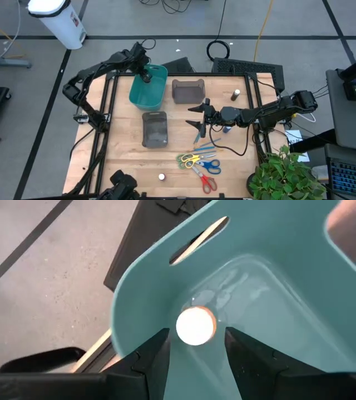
How far ahead of the fingertips is the white cap @ (x=194, y=326), measured along the gripper's pointing direction? A rough figure will do.

2 cm.

